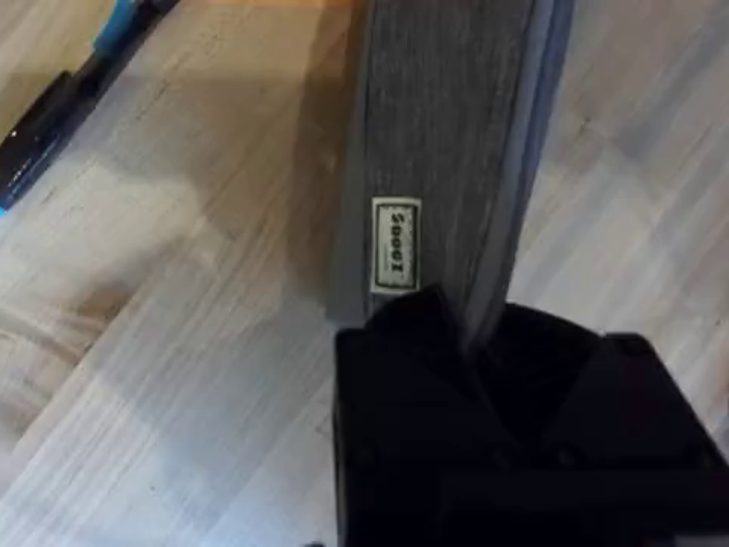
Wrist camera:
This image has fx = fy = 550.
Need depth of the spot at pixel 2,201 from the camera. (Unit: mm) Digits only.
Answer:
193
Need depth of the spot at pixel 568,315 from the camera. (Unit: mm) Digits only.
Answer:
302
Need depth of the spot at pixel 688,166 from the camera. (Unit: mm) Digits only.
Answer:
319
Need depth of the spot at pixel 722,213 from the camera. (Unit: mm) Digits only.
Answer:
333
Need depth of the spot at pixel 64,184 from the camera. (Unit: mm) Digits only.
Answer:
206
